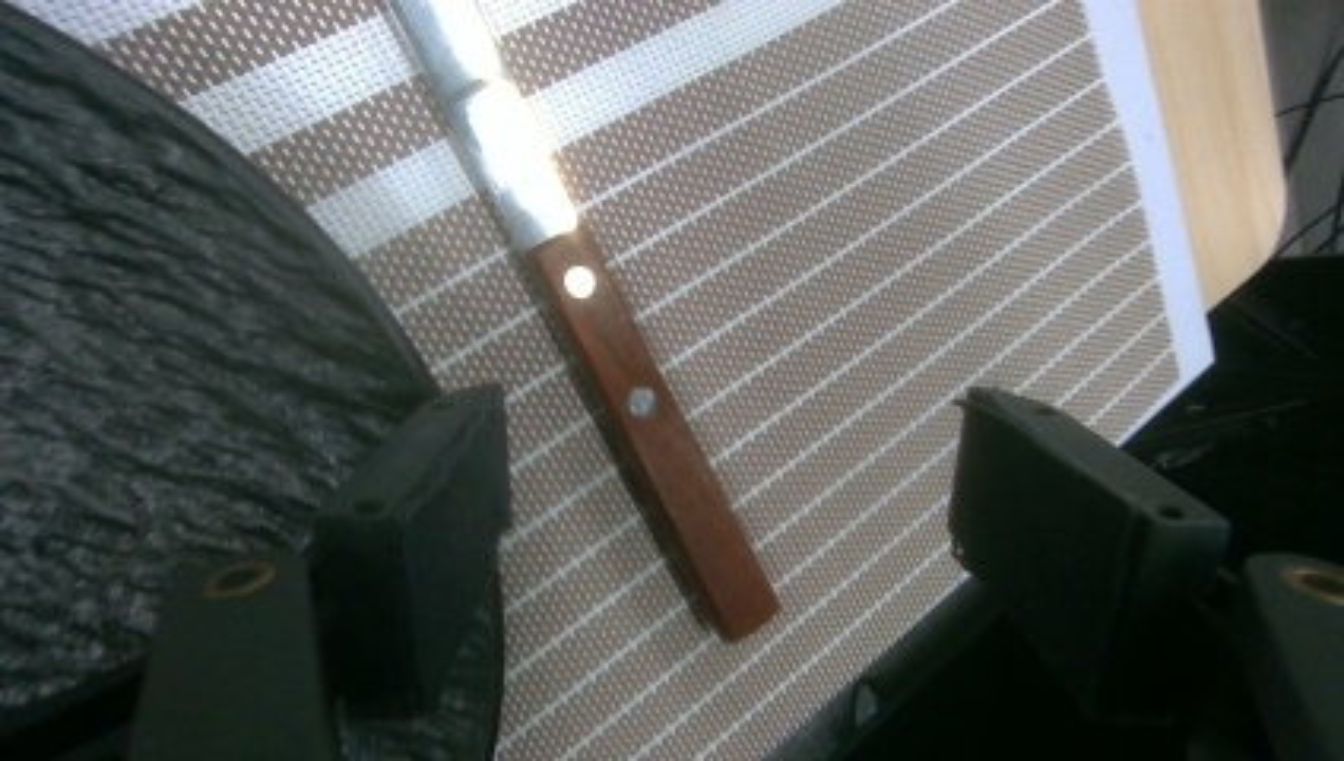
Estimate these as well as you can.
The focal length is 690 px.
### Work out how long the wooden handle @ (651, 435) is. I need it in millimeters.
About 95 mm.

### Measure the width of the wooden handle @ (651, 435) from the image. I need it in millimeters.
My estimate is 14 mm.

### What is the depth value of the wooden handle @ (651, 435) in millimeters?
Roughly 141 mm from the viewpoint.

